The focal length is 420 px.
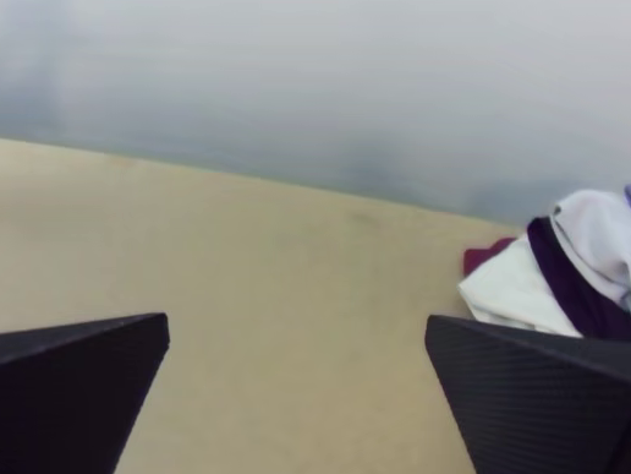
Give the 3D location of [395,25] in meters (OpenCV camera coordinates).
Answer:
(0.100, -0.258, 0.464)

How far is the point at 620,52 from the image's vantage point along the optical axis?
0.412 metres

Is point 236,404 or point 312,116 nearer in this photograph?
point 236,404

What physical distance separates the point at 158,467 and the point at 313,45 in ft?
1.597

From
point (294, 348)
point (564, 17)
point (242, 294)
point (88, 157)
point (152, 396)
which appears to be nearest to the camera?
point (152, 396)

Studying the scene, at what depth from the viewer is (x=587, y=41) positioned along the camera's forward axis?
0.418 m

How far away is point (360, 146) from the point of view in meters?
0.581

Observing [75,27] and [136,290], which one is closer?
[136,290]

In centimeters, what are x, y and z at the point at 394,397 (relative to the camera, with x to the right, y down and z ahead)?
(6.1, 12.3, 30.3)

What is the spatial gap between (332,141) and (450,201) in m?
0.201

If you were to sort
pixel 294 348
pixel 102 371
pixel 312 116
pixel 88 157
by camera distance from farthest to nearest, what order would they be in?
pixel 312 116
pixel 88 157
pixel 294 348
pixel 102 371

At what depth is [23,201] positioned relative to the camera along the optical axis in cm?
41.3

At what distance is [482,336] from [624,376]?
0.039 metres

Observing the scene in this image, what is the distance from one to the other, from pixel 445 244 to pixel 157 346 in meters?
0.388

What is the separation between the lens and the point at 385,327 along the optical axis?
0.352m

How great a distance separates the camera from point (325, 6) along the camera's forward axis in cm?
46.2

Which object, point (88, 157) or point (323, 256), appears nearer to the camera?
point (323, 256)

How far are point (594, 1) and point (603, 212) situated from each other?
33.1 centimetres

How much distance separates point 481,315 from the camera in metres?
0.345

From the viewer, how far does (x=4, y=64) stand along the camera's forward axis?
1.829 ft

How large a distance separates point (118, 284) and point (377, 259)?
24.8 cm

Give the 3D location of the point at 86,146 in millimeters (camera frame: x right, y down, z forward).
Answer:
(-405, -157, 652)

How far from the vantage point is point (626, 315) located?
0.798ft
